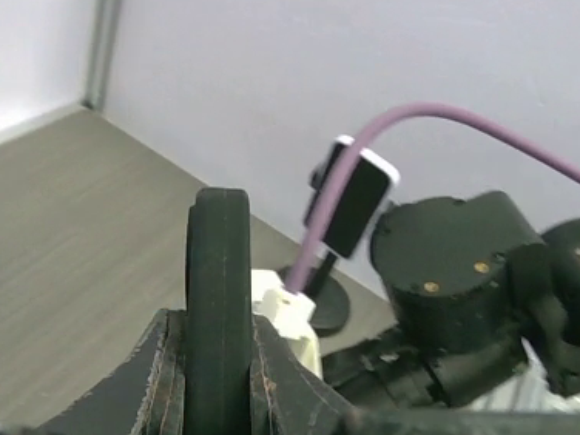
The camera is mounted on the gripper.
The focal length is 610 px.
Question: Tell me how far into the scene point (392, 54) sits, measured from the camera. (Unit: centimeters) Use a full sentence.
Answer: The range from the camera to point (392, 54) is 75.1 centimeters.

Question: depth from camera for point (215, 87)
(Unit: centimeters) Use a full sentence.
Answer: In camera coordinates, point (215, 87) has a depth of 88.5 centimeters.

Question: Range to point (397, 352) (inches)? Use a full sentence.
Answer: The estimated depth of point (397, 352) from the camera is 12.4 inches.

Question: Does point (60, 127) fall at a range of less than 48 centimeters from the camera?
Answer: No

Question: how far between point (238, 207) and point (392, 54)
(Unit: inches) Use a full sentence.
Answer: The distance of point (238, 207) from point (392, 54) is about 26.4 inches.

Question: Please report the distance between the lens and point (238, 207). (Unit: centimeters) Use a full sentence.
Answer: The depth of point (238, 207) is 12.3 centimeters.

